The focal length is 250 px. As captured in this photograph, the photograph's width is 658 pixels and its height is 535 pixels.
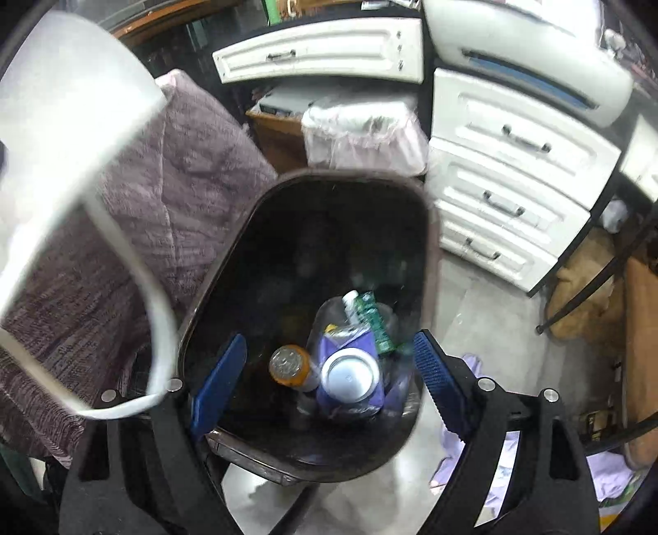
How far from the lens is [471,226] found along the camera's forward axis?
0.604 m

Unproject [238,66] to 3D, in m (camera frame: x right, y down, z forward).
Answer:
(-0.312, -0.685, 0.624)

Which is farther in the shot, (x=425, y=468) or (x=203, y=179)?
(x=425, y=468)

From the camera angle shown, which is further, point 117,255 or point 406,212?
point 406,212

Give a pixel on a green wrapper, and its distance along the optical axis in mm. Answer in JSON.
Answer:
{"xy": [374, 321], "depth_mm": 434}

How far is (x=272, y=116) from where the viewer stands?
2.577 feet

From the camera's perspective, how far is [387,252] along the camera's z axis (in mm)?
352

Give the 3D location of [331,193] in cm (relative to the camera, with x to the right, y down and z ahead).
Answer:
(0.2, -8.9, 30.0)

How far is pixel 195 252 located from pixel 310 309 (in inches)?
11.01

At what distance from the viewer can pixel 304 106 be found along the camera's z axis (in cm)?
72.4

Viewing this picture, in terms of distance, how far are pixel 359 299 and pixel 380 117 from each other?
41.1cm

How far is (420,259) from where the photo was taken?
0.237m

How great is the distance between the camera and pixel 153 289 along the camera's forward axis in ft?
0.620

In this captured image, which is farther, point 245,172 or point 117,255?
point 245,172

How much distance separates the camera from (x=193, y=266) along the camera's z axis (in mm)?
221

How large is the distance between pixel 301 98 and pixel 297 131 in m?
0.141

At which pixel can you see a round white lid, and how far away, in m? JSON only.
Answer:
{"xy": [350, 375], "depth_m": 0.358}

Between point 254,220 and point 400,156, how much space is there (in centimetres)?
43.3

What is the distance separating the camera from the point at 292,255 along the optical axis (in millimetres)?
363

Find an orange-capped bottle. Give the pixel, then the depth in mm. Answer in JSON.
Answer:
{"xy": [292, 366], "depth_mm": 327}

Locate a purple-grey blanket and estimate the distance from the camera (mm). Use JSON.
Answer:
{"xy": [173, 173], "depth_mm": 217}
